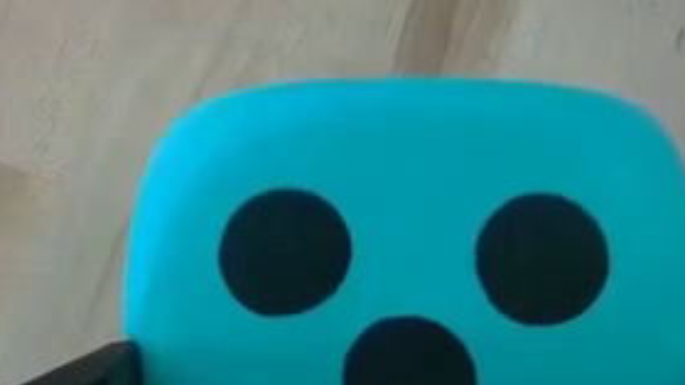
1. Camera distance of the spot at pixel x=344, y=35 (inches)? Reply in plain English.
The spot at pixel x=344, y=35 appears at a camera distance of 7.3 in.
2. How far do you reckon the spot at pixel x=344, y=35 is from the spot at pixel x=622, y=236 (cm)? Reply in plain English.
Straight-line distance, the spot at pixel x=344, y=35 to the spot at pixel x=622, y=236: 9.8 cm.
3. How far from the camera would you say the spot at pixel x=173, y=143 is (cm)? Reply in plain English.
The camera is separated from the spot at pixel x=173, y=143 by 11.3 cm.
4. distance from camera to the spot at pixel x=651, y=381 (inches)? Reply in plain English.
The spot at pixel x=651, y=381 is at a depth of 4.0 in.
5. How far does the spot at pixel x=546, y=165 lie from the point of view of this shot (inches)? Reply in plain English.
Along the camera's viewing axis, the spot at pixel x=546, y=165 is 4.2 in out.
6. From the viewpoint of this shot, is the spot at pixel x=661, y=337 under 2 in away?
no
